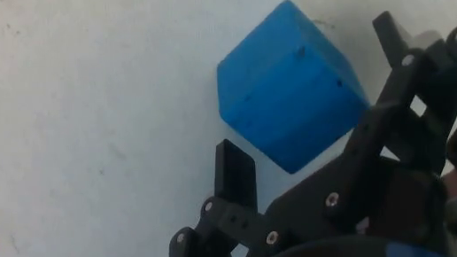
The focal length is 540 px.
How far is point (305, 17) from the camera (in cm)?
26.0
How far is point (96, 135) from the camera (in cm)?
29.5
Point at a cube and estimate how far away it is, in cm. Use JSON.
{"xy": [288, 95], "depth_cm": 23.1}
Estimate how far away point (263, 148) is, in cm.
24.7
